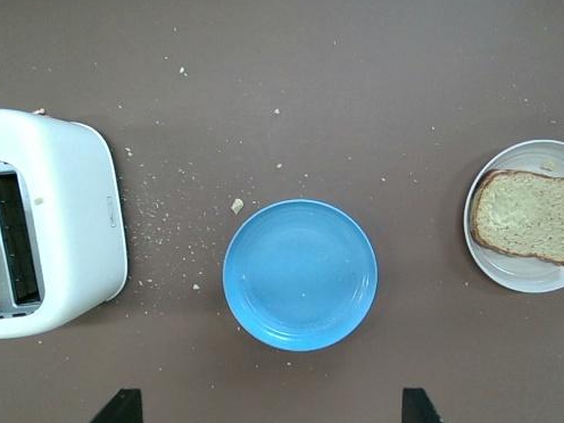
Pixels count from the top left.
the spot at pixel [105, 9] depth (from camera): 57 centimeters
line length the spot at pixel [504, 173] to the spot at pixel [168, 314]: 48 centimeters
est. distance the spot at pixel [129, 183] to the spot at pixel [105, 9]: 22 centimeters
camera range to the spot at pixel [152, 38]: 57 centimeters
